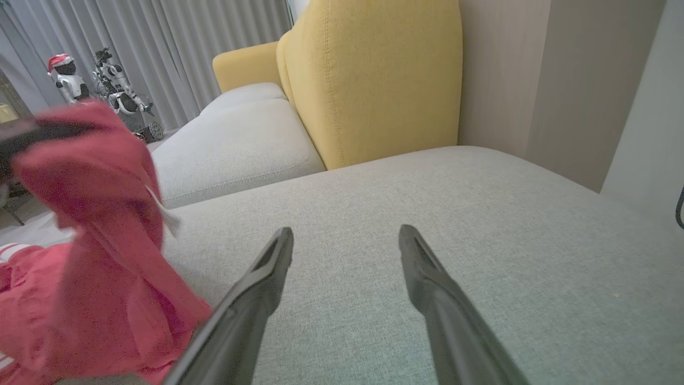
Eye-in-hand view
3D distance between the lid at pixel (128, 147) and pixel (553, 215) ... no lid in this image
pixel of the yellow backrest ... (373, 80)
